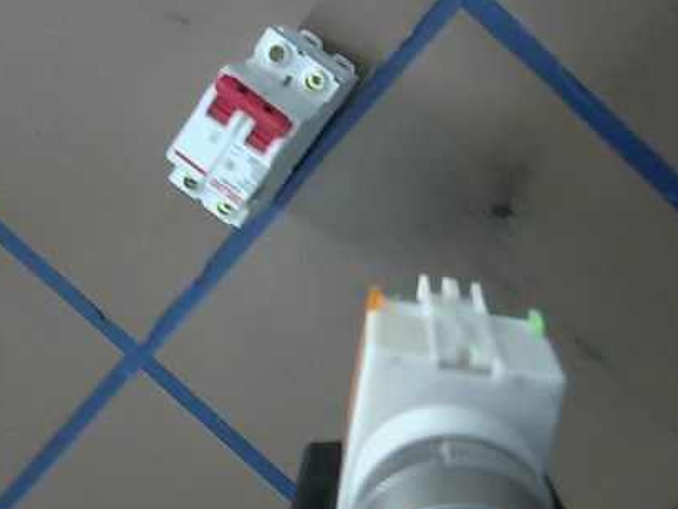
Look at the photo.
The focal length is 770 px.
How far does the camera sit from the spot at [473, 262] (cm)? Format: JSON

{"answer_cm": 34.5}

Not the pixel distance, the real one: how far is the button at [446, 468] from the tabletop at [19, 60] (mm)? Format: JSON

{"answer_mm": 320}

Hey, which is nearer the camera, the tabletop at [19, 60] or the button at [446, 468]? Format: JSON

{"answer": "button"}

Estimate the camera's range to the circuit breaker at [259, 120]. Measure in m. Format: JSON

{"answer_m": 0.274}

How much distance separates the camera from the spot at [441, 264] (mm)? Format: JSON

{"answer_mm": 349}

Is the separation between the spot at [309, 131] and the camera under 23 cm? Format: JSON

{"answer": false}

